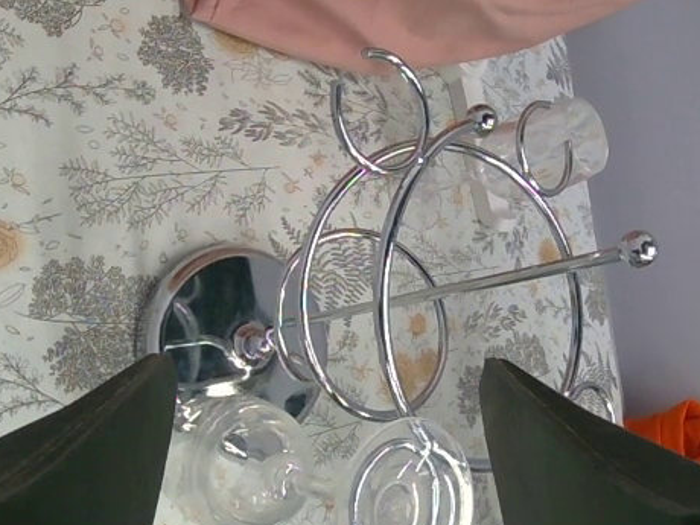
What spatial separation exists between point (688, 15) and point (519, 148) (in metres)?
0.489

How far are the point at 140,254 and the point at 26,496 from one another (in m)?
0.376

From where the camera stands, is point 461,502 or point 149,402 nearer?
point 149,402

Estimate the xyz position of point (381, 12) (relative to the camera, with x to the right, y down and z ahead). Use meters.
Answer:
(0.024, -0.197, 0.522)

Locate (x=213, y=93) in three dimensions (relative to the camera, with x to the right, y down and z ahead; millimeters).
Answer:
(-104, -128, 499)

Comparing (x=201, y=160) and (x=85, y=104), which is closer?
(x=85, y=104)

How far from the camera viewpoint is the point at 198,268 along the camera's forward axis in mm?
444

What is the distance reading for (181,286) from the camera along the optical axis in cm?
43.3

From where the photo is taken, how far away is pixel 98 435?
99 millimetres

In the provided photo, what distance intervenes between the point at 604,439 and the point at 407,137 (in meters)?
0.555

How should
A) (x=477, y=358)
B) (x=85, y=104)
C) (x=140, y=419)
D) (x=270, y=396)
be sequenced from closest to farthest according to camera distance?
(x=140, y=419), (x=85, y=104), (x=270, y=396), (x=477, y=358)

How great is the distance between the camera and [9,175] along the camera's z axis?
0.392m

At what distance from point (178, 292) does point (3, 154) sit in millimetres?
134

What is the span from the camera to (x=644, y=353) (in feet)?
2.817

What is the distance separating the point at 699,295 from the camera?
2.653 ft

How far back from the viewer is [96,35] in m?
0.445

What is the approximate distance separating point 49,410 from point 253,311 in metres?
0.150

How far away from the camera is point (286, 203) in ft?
1.721

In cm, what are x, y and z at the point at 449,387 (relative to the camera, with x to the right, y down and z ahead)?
(9.3, 11.7, 61.0)

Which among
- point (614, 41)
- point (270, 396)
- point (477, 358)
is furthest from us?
point (614, 41)

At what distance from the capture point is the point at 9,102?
39.9 centimetres

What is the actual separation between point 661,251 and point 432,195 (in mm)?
381

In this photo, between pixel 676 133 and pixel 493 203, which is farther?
pixel 676 133
